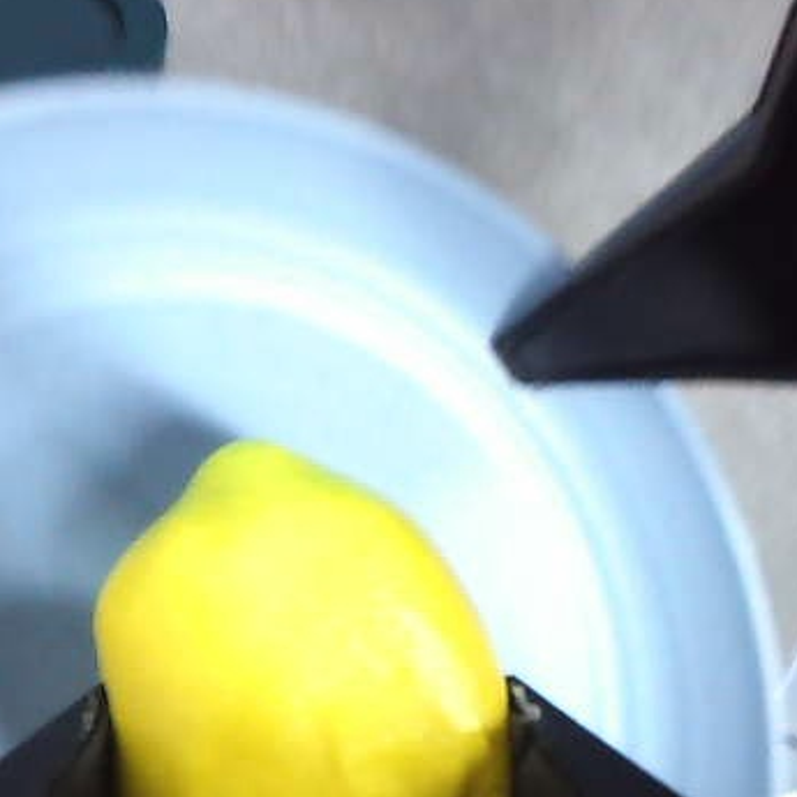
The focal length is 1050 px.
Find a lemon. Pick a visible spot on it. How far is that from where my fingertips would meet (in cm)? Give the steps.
Where the fingertips would meet: at (319, 754), depth ~ 12.3 cm
Lemon: at (301, 668), depth ~ 11.0 cm
Forward = object depth - fingertip depth = 11.0 - 12.3 = -1.3 cm
Right of the fingertips ~ -0.2 cm
Down from the fingertips ~ -1.2 cm
Distance = sqrt(forward**2 + right**2 + down**2) = sqrt((-1.3)**2 + (-0.2)**2 + (-1.2)**2) = 1.8 cm
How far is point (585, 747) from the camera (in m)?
0.11
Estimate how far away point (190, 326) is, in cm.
20.4
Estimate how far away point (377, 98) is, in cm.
32.8
